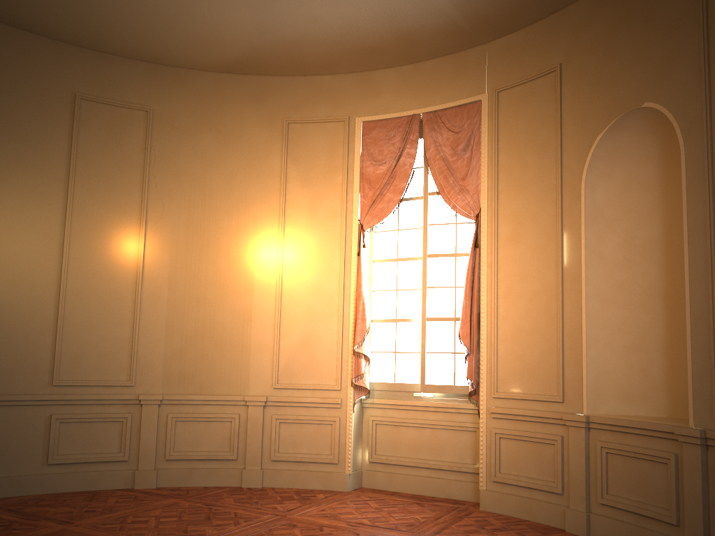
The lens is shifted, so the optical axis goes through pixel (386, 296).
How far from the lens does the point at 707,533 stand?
12.2 ft

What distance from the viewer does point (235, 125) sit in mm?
6513

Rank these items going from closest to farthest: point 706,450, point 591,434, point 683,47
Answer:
1. point 706,450
2. point 683,47
3. point 591,434

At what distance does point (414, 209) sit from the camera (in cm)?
630

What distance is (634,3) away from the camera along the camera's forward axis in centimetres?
461

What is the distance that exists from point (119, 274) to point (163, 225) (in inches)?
25.6

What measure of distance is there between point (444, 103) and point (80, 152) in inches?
140

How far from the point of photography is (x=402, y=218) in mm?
6357

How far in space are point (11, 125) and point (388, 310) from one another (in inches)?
154

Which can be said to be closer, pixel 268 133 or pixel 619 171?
pixel 619 171

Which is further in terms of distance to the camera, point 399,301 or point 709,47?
point 399,301

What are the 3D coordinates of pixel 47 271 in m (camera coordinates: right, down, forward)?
(-3.15, -0.23, 5.76)

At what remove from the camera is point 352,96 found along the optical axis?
646 centimetres

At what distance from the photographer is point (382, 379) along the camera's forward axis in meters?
6.27

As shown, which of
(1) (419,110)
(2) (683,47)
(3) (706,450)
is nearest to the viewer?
(3) (706,450)

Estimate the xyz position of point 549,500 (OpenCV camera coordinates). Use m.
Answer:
(1.30, 1.62, 4.94)

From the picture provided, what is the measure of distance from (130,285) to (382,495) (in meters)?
3.19

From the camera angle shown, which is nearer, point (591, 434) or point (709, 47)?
point (709, 47)

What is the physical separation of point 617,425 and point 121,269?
15.5 feet

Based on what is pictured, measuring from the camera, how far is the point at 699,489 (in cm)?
375

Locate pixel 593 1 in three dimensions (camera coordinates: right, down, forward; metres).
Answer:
(1.67, -2.37, 4.97)

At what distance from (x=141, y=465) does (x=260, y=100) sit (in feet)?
12.8

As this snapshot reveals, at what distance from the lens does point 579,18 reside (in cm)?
508
